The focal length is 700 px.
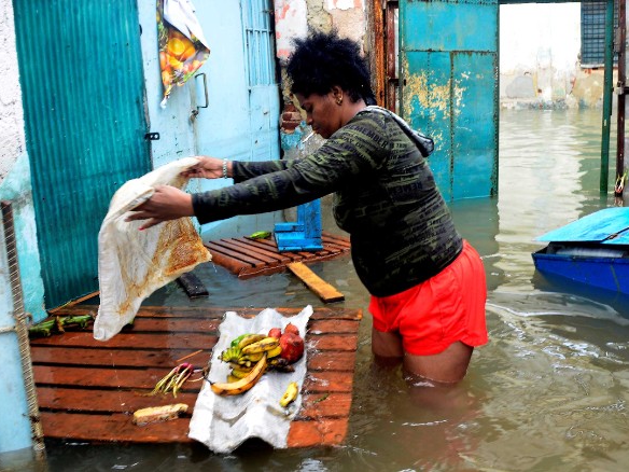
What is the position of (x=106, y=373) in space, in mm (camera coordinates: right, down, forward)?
(-1083, 714, 3690)

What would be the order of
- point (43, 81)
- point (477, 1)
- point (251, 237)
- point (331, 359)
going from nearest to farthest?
1. point (331, 359)
2. point (43, 81)
3. point (251, 237)
4. point (477, 1)

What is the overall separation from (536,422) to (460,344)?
585mm

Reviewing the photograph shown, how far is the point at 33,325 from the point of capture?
431 cm

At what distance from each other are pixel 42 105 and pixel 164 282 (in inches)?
79.1

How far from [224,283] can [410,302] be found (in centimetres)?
294

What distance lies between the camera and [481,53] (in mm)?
8922

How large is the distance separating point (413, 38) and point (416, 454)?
6289mm

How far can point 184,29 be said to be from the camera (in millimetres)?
6054

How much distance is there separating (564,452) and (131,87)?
422 cm

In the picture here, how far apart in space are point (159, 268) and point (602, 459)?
2192 millimetres

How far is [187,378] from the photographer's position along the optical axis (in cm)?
357

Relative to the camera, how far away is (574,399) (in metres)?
3.56

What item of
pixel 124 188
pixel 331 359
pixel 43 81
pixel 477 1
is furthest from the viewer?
pixel 477 1

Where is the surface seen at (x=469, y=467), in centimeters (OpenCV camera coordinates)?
(65, 98, 297)

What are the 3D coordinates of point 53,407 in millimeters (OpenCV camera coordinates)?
(-1234, 812, 3361)

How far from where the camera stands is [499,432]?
325 centimetres

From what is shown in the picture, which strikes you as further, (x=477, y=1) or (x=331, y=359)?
(x=477, y=1)

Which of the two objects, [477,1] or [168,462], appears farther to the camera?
[477,1]

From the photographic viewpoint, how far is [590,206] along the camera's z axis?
8.21m

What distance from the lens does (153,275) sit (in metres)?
3.44

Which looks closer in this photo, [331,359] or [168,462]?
[168,462]

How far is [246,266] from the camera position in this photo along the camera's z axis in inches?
237
